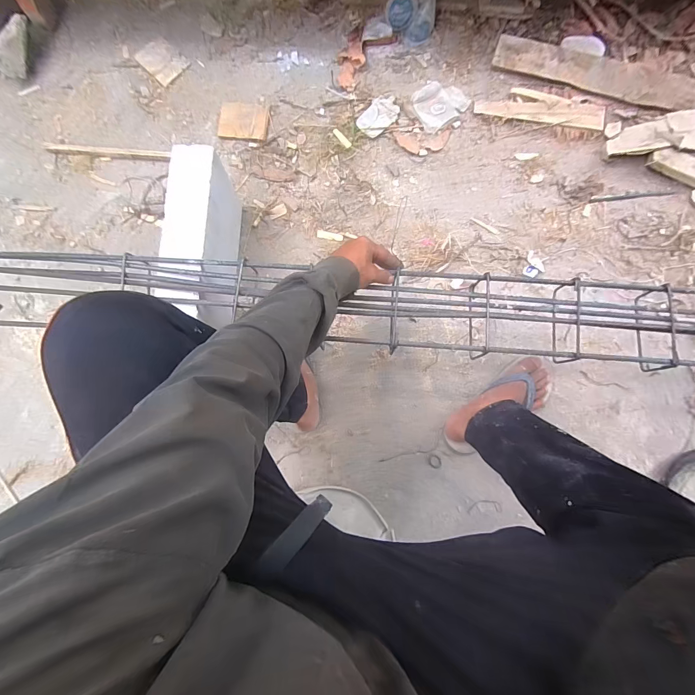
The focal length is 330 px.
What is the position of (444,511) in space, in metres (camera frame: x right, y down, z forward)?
(0.209, 0.355, 0.724)

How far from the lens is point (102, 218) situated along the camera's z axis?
0.809 meters

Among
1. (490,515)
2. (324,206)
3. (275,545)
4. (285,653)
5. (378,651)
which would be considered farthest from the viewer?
(324,206)

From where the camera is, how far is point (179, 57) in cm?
85.2

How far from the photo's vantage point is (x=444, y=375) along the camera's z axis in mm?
757

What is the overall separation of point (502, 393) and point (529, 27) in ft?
3.032

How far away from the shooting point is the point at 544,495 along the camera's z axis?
40.5cm

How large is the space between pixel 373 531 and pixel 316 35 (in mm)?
1204

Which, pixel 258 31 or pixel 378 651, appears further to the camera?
pixel 258 31

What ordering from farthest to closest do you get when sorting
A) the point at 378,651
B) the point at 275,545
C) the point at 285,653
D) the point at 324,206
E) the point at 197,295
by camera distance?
1. the point at 324,206
2. the point at 197,295
3. the point at 275,545
4. the point at 378,651
5. the point at 285,653

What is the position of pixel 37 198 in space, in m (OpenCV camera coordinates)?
(-0.760, -0.364, 0.819)

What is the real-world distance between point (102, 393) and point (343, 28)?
105.4 centimetres

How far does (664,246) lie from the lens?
2.570 ft

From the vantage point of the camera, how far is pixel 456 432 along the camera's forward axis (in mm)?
698

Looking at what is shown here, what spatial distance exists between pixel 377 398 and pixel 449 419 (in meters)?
0.161

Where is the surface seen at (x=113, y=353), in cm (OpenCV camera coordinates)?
(-21.0, 0.5, 29.9)

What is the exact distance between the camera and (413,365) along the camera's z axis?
2.472 ft

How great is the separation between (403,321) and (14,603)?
707 millimetres

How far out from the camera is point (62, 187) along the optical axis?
819 millimetres

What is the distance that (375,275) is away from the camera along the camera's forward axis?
0.530 metres

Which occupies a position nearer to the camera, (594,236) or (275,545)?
(275,545)

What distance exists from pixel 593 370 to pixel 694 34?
0.861 metres

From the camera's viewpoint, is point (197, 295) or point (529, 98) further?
point (529, 98)
